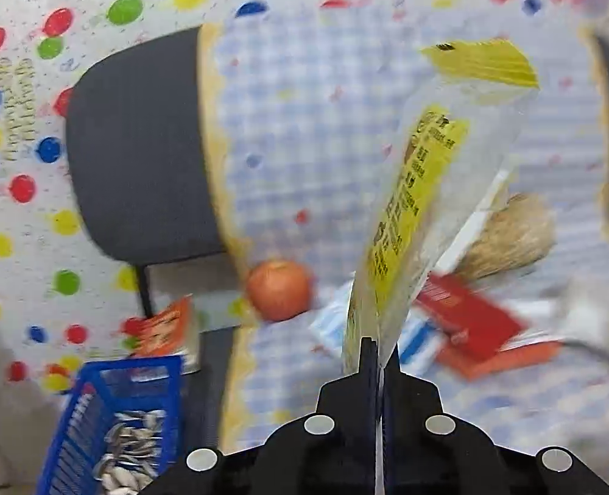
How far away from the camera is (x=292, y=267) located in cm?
43.9

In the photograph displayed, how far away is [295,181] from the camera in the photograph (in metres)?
0.417

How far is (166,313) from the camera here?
0.440 metres

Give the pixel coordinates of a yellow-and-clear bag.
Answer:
(422, 183)

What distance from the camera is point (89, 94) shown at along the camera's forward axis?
0.385 metres

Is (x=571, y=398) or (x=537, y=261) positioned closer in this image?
(x=571, y=398)

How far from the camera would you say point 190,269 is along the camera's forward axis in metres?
0.583

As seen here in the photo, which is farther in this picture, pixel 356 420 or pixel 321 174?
pixel 321 174

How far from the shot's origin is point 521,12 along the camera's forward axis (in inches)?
21.63

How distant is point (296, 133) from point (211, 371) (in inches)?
10.57

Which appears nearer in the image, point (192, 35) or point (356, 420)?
point (356, 420)

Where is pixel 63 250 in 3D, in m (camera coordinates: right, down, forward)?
(-0.385, 0.002, 0.503)

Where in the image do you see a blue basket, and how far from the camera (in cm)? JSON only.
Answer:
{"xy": [87, 445], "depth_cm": 24.4}

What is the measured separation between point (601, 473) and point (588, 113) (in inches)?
19.48

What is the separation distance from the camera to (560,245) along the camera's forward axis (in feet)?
1.516

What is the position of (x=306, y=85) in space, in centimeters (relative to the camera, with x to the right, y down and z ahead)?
(-0.4, -18.0, 39.4)

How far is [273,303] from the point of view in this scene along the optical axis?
1.370 ft

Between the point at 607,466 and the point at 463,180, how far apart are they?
266mm

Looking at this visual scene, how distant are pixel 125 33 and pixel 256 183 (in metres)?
0.299
